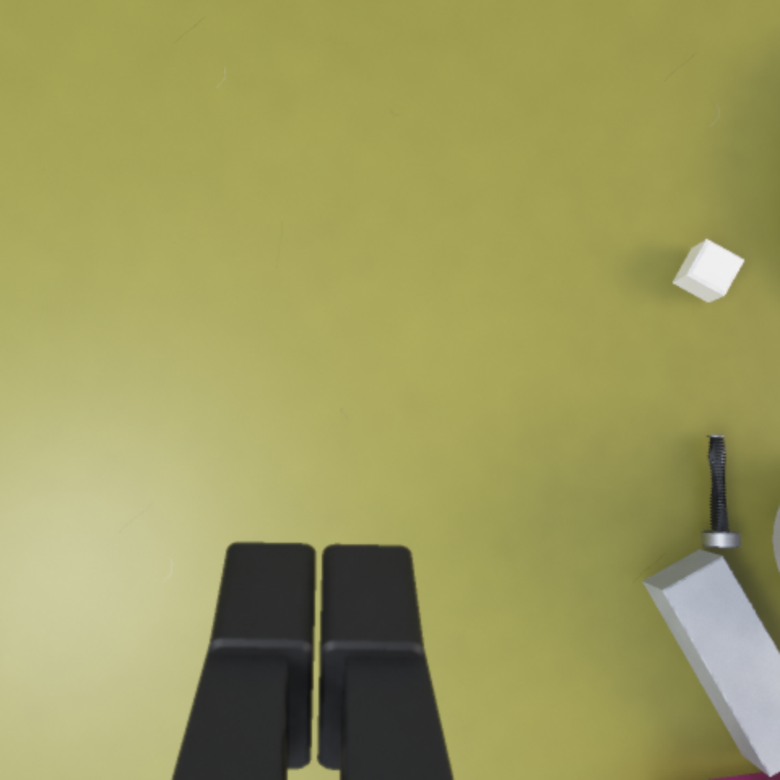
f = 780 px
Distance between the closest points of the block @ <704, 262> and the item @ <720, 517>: 60 mm
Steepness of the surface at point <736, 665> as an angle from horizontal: 0°
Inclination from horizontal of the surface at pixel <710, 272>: 1°
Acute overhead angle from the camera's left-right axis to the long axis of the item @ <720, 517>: 89°
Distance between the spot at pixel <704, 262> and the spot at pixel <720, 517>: 110 mm
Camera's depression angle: 85°
